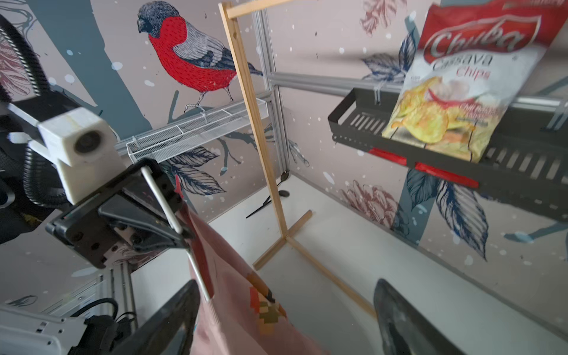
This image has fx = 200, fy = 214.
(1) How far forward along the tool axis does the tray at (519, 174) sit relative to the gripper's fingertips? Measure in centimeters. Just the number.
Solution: 17
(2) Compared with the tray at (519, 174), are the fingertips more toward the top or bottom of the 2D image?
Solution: bottom
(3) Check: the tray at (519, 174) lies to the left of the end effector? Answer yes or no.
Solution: no
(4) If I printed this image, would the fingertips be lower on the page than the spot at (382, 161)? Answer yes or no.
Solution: yes
